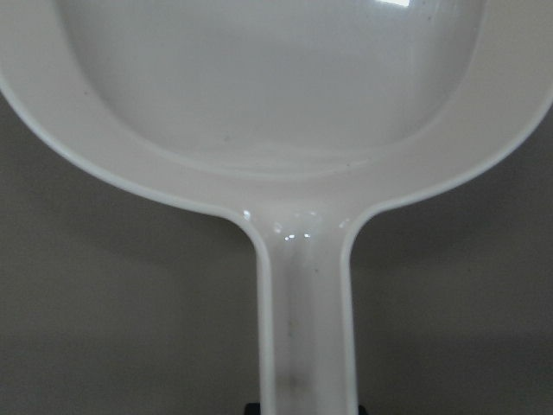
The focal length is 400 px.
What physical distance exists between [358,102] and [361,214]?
70mm

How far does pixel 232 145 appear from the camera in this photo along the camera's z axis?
17.1 centimetres

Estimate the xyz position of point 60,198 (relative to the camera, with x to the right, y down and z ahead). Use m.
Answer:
(-0.091, -0.005, 0.170)

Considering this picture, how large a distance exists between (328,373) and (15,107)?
5.01 inches

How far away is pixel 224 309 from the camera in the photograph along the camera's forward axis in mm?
177

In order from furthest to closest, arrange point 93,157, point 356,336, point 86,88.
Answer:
1. point 356,336
2. point 86,88
3. point 93,157

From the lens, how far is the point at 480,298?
187 mm

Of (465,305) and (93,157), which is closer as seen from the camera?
(93,157)

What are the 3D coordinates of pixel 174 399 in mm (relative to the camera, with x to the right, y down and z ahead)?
(-44, 83, 175)

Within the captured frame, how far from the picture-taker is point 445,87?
177mm

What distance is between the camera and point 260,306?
5.12 inches

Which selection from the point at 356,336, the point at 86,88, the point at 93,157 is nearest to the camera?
the point at 93,157

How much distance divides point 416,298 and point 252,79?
0.123 meters

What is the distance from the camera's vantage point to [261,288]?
13.0cm

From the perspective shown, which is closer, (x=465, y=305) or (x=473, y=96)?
(x=473, y=96)

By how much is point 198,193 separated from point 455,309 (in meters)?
0.131

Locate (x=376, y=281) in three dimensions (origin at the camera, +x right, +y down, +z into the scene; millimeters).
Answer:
(45, 32, 182)

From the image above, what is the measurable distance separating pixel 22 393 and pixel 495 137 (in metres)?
0.212

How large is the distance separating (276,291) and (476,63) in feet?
0.422

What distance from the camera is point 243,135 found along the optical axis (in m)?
0.173

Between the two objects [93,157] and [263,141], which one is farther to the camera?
[263,141]

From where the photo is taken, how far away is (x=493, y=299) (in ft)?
0.616

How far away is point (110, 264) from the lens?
0.565 ft
